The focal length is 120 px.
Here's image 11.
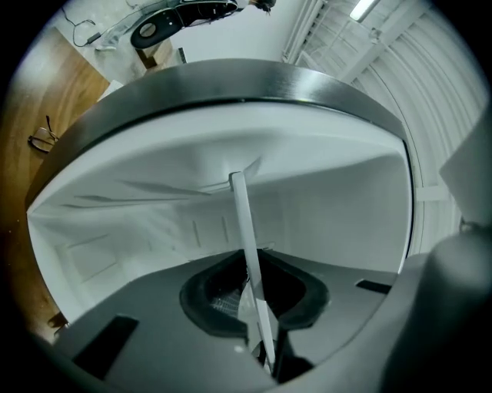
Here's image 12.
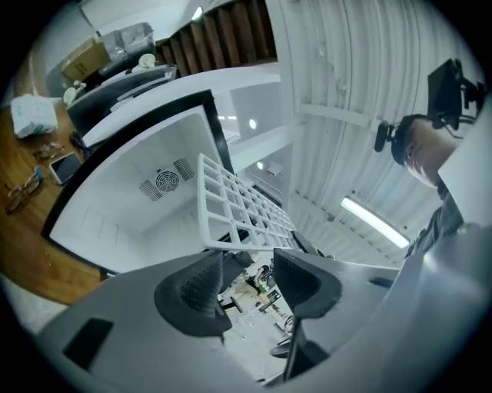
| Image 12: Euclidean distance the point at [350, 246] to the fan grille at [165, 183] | 133.4 inches |
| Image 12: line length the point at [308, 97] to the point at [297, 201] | 83.3 inches |
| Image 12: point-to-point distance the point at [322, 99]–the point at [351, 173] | 45.6 inches |
